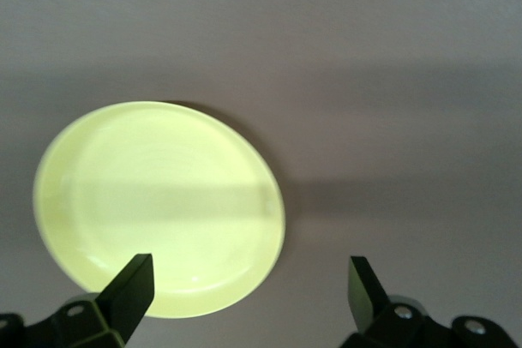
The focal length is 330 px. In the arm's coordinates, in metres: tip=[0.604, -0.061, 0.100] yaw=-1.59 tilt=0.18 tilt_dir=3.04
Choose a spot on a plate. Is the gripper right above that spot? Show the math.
Plate: at (159, 207)
Spot straight below the gripper: (262, 188)
Offset right in the picture ≈ -0.083 m
Offset up in the picture ≈ -0.019 m
Picture right, in the arm's axes = (cos(yaw), sin(yaw)) = (cos(-1.59), sin(-1.59)) = (-0.019, -1.000)
Picture up, in the arm's axes = (-sin(yaw), cos(yaw)) = (1.000, -0.019)
Move = offset right × picture right + offset up × picture up = -0.083 × (-0.019, -1.000) + (-0.019) × (1.000, -0.019) = (-0.017, 0.083) m
Target = tip + move = (0.604, -0.061) + (-0.017, 0.083) = (0.587, 0.022) m
Length of the move = √((-0.017)² + 0.083²) = 0.085 m
Lined up (within 0.02 m)? 0.085 ≥ 0.02, so no
